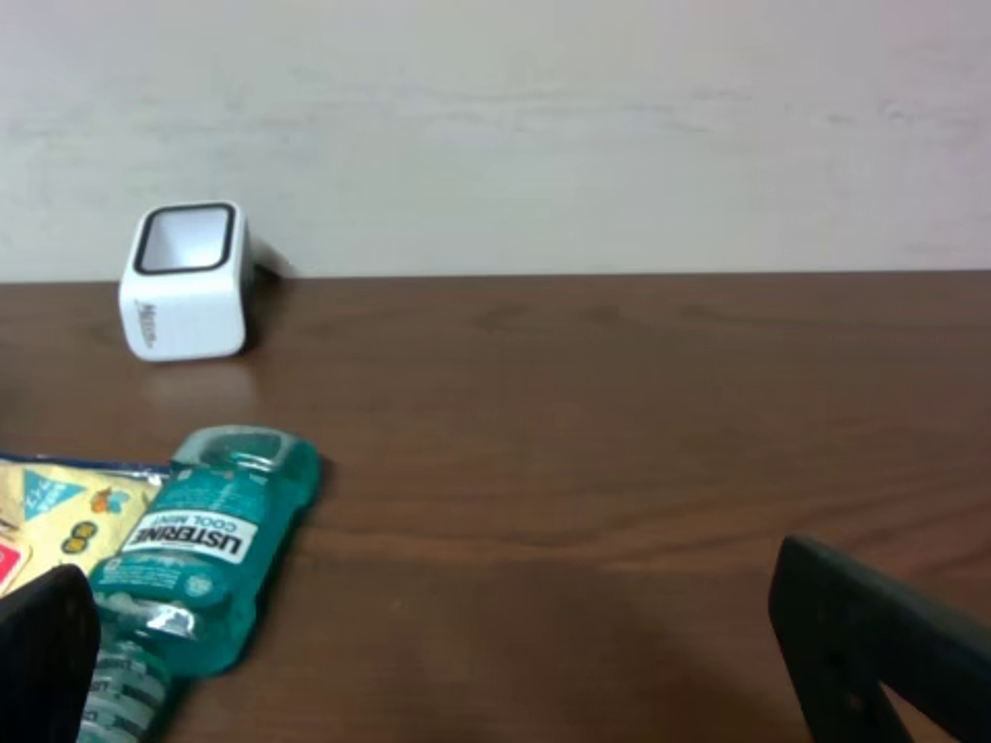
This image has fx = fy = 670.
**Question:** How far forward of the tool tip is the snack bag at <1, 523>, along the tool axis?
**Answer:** In the pointing direction, the distance still to close between the jaws and the snack bag at <1, 523> is 177 mm.

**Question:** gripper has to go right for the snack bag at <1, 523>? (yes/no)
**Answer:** no

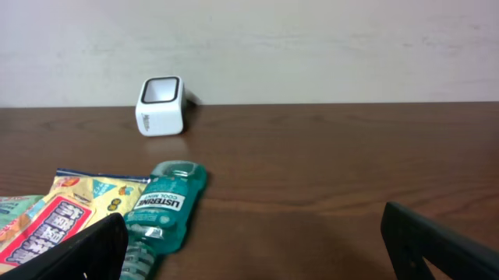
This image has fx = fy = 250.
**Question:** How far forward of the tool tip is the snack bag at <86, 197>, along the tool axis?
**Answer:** In the pointing direction, the distance still to close between the jaws and the snack bag at <86, 197> is 174 mm.

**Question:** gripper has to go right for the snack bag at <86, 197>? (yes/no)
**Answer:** no

